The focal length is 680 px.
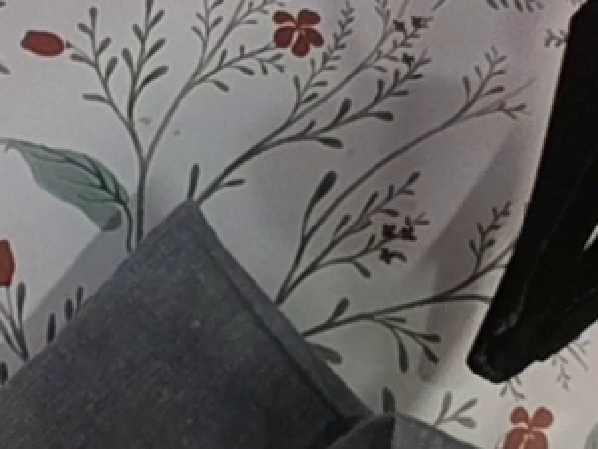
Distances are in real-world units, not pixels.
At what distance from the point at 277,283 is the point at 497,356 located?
5.1 cm

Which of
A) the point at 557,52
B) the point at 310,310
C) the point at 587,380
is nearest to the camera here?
the point at 310,310

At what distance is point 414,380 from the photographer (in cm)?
16.0

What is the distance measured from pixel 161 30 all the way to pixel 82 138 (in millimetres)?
32

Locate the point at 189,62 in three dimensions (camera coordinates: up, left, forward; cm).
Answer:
(3.8, 2.5, 15.3)

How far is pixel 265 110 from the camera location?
15.8 centimetres

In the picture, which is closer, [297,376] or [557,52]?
[297,376]

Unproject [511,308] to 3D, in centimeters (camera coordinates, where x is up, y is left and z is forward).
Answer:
(-1.6, -4.1, 12.5)

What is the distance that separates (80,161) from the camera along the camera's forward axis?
13.8 centimetres

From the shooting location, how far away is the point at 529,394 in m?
0.173

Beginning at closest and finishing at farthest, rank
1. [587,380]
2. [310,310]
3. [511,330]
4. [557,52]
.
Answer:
[511,330]
[310,310]
[587,380]
[557,52]

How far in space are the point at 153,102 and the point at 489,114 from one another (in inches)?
3.72

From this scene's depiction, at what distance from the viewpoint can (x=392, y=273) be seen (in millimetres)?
163

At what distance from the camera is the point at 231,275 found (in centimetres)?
13.2

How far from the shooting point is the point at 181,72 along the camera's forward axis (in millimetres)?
152

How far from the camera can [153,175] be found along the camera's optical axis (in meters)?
0.144

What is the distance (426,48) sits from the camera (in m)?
0.181

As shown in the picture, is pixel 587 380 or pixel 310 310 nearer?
pixel 310 310

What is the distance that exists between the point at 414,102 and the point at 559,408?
94 mm

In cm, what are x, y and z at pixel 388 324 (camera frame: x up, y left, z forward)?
(-2.4, -2.1, 16.0)

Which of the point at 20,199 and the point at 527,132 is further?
the point at 527,132

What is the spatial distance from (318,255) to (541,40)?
10.8 cm
